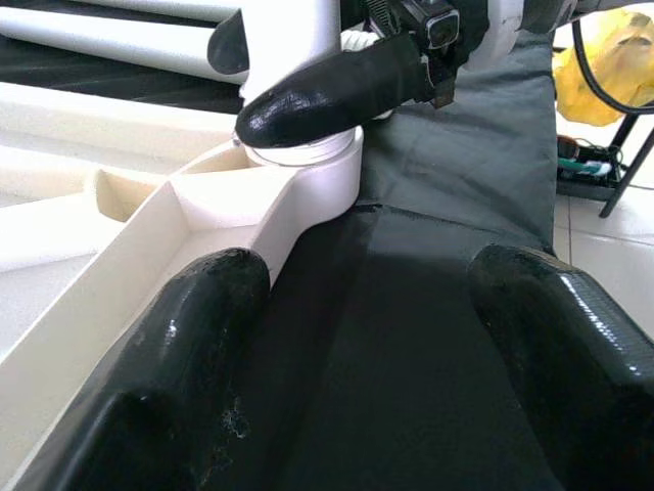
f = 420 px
Q1. Which has more distance from the camera: point (x=335, y=384) or point (x=495, y=171)? Reply in plain English.
A1. Point (x=495, y=171) is more distant.

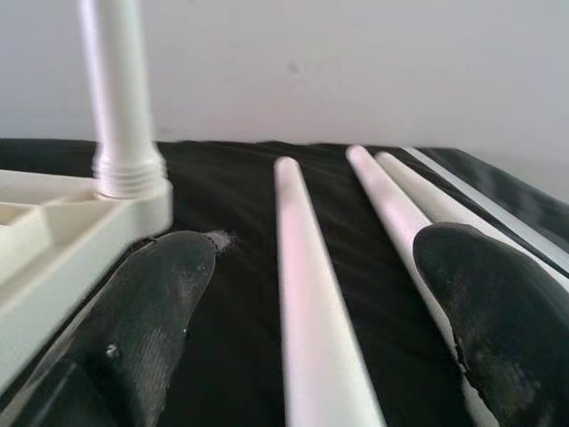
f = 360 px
Q2. Which has more distance from the camera: point (x=148, y=400) or point (x=118, y=123)? Reply in plain English.
A2. Point (x=118, y=123) is more distant.

